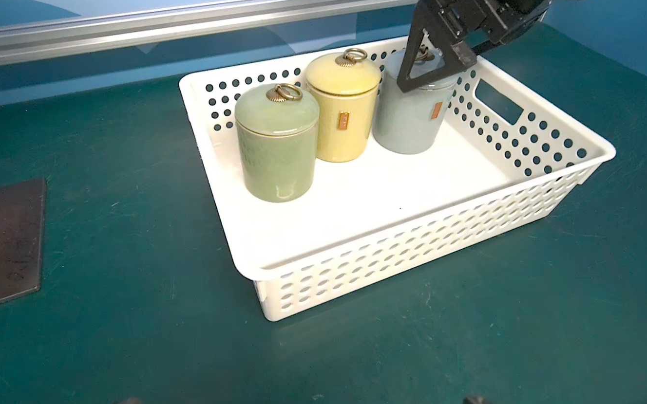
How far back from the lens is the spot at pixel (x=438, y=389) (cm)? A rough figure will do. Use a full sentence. The distance from the camera to the spot at pixel (x=438, y=389) is 24 cm.
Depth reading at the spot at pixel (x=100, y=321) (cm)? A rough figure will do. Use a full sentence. The camera sees the spot at pixel (x=100, y=321) at a depth of 24 cm.
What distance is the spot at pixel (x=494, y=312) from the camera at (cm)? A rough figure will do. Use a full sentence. The spot at pixel (x=494, y=312) is at a depth of 28 cm.
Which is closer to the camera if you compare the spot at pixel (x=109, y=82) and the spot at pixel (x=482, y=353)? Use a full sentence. From the camera's viewpoint, the closer of the spot at pixel (x=109, y=82) and the spot at pixel (x=482, y=353) is the spot at pixel (x=482, y=353).
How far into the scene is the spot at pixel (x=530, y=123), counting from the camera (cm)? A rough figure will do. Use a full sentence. The depth of the spot at pixel (x=530, y=123) is 36 cm.
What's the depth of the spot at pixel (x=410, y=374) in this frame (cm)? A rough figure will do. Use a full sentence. The distance between the lens and the spot at pixel (x=410, y=374) is 24 cm.
